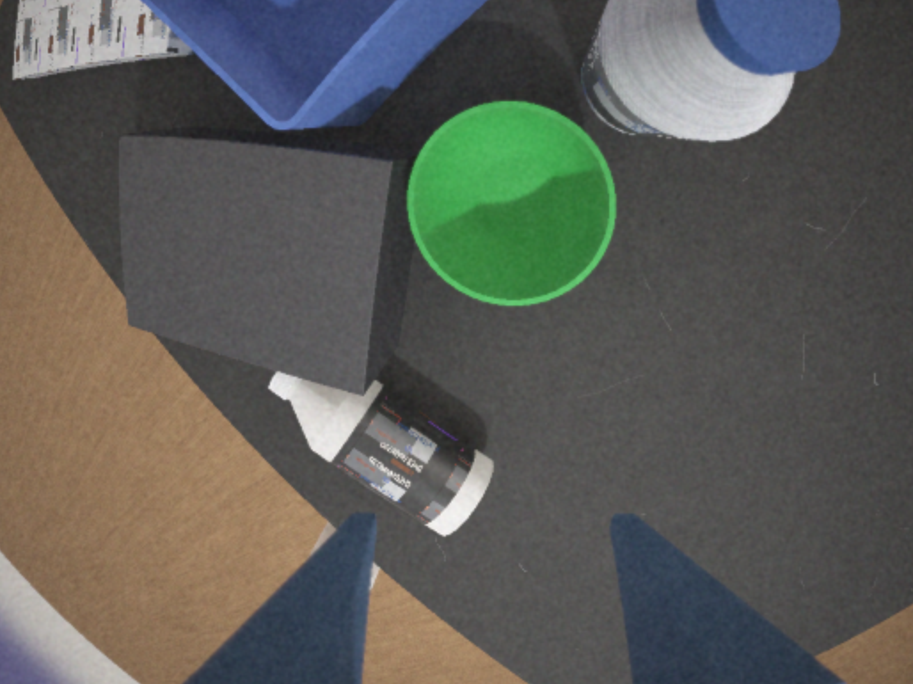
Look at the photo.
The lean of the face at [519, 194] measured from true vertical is 90°.
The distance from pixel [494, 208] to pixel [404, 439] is 15cm.
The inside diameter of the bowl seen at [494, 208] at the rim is 9cm.
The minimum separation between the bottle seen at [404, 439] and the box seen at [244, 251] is 1cm.
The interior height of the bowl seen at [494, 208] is 5cm.
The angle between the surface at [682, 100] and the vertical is 27°.
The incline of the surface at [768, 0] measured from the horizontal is 0°.
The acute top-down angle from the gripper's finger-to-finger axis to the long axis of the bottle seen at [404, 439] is 33°.
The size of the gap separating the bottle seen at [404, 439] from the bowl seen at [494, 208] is 10cm.
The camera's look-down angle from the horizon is 63°.
